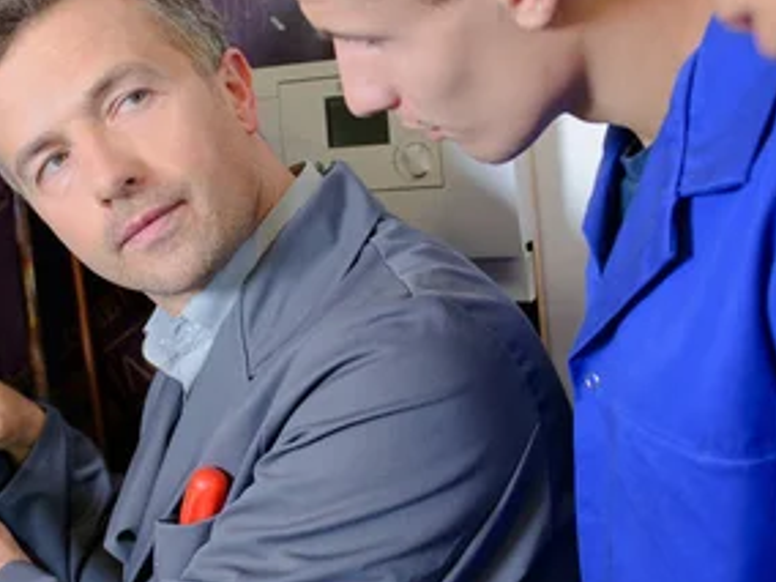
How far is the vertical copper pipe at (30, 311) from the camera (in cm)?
139.2
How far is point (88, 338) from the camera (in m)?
1.478
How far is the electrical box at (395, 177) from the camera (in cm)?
132.7
